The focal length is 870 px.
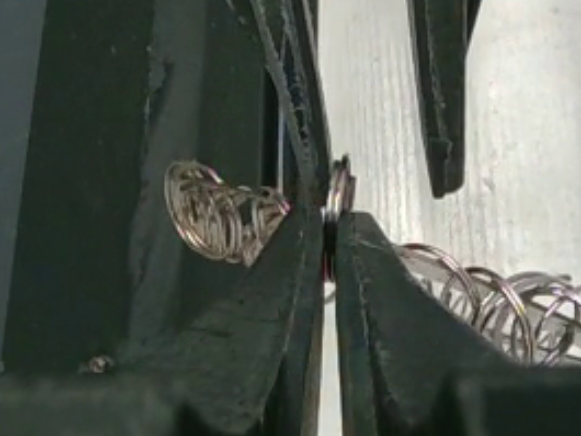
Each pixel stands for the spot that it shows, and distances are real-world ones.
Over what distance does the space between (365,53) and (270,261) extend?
10.81 inches

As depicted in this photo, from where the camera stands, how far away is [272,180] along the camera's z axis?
38.6 centimetres

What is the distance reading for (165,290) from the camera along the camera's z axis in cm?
39.1

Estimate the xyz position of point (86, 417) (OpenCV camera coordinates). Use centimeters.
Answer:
(-0.8, 0.7, 3.4)

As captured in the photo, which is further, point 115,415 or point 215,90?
point 215,90

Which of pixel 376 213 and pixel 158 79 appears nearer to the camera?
pixel 376 213

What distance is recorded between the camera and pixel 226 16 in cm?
41.3

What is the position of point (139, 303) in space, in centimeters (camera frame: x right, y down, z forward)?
(-6.7, 3.7, 39.6)

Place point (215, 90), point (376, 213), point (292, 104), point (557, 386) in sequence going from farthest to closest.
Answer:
1. point (215, 90)
2. point (376, 213)
3. point (292, 104)
4. point (557, 386)

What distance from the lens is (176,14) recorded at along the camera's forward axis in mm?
426

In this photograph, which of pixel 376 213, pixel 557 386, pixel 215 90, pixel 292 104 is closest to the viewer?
pixel 557 386

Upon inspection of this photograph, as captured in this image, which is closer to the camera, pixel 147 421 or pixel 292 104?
pixel 147 421

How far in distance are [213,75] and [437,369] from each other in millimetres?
341

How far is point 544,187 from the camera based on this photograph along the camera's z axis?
0.331 meters

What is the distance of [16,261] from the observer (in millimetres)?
431

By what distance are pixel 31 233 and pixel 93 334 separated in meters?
0.065

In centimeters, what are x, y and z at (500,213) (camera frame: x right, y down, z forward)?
(8.3, -0.2, 33.7)

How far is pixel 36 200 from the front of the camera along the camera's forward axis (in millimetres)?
435

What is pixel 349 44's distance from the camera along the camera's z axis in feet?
1.258

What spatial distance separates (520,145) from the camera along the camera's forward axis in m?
0.339

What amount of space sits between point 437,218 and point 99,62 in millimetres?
198

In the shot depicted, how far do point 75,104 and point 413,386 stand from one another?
1.277 feet

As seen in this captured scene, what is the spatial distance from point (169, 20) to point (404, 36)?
124 millimetres
